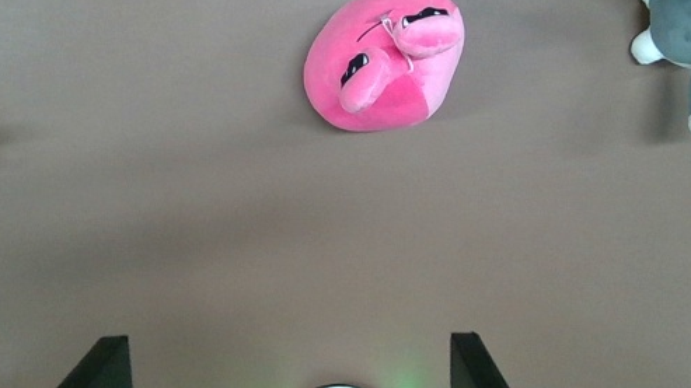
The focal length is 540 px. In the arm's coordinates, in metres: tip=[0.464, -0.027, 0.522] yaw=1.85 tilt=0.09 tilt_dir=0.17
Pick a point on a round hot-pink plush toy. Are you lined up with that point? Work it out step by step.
Round hot-pink plush toy: pixel (381, 62)
Going straight down, the gripper lands at: (317, 114)
Error right in the image ≈ 0.062 m
Error up in the image ≈ 0.063 m
Image right, in the arm's axes = (cos(yaw), sin(yaw)) = (cos(1.85), sin(1.85)) = (-0.276, 0.961)
Image up, in the arm's axes = (-sin(yaw), cos(yaw)) = (-0.961, -0.276)
Move = error right · image right + error up · image up = 0.062 · (-0.276, 0.961) + 0.063 · (-0.961, -0.276) = (-0.078, 0.042) m
Goal = tip + move = (0.464, -0.027) + (-0.078, 0.042) = (0.386, 0.015) m
Distance to move = √((-0.078)² + 0.042²) = 0.089 m
Lined up (within 0.02 m)? 0.089 ≥ 0.02, so no
